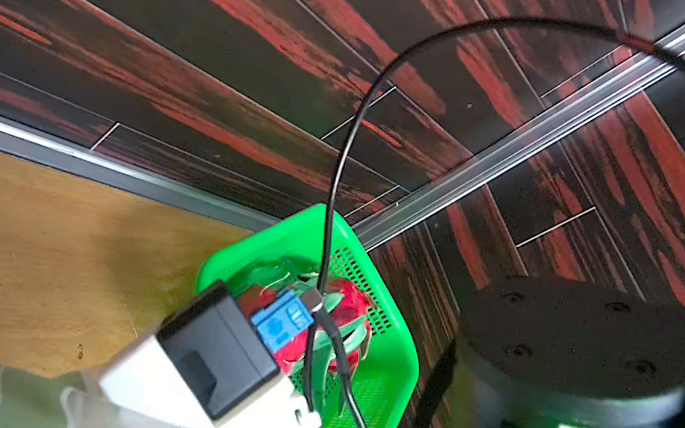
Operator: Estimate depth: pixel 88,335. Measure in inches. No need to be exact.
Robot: 16 inches
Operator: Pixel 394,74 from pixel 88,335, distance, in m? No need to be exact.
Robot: 0.42 meters
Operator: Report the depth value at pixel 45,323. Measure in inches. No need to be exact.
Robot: 15 inches
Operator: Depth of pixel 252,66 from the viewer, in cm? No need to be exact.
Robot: 51 centimeters
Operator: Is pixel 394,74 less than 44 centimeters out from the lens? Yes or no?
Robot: no
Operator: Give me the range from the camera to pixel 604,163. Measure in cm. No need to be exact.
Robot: 79 centimeters
